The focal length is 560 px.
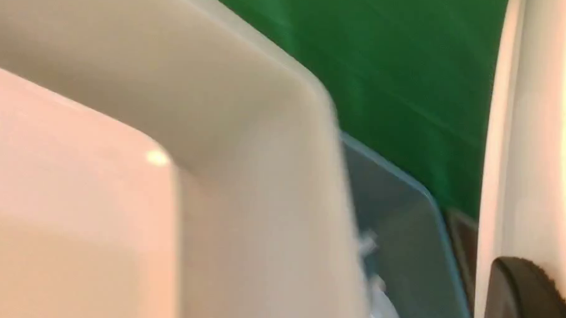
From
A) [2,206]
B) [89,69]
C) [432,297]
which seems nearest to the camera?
[2,206]

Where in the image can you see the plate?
[544, 108]

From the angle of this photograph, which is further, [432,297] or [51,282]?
[432,297]

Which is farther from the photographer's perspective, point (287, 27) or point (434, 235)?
point (434, 235)

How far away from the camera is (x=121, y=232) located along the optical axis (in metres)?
0.407

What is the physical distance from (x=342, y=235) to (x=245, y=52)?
151mm

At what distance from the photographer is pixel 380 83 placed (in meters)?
0.510

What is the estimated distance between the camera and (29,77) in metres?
0.427

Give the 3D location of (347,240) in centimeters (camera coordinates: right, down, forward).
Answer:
(4.6, 5.7, 39.7)

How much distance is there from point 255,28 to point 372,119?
159 millimetres

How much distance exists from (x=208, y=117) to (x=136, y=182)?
0.268ft

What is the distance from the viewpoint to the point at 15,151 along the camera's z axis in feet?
1.244

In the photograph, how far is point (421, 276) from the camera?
2.116ft

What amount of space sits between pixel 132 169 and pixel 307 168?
0.429 feet

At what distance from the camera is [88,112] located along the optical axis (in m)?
0.421

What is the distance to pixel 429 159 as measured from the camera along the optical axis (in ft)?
1.977

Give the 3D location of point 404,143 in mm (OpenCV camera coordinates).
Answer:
(127, -17, 580)

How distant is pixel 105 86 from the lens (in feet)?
1.451
